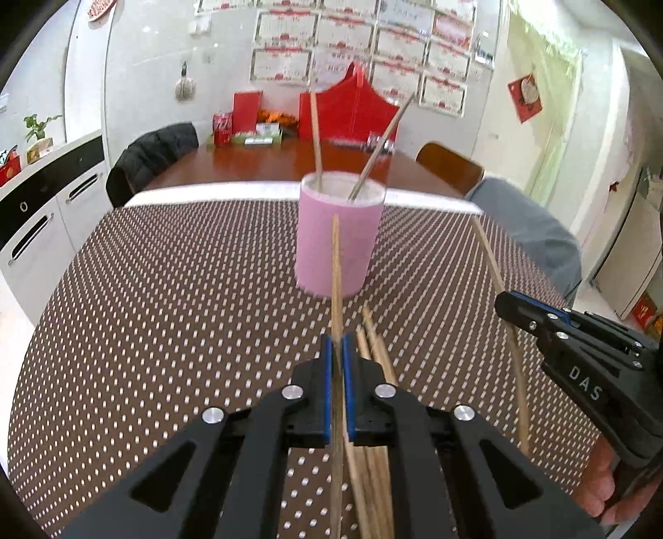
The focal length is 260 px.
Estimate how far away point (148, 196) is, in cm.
40.8
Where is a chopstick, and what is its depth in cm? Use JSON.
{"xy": [360, 182], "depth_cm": 24.3}
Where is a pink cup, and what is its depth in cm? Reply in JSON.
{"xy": [360, 216], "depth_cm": 21.2}
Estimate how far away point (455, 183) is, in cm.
83.7
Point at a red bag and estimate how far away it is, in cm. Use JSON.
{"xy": [353, 111], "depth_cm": 86.7}
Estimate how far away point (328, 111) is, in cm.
86.6
